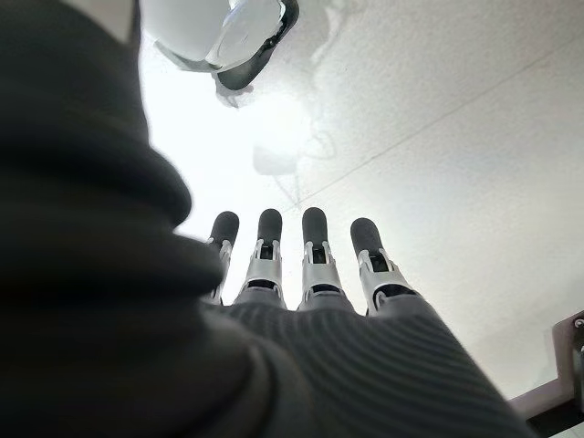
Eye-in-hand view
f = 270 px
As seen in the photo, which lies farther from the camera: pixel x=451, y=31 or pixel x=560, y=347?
Pixel x=560, y=347.

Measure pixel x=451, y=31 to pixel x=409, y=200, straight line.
~320 mm.

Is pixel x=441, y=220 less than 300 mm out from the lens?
No.

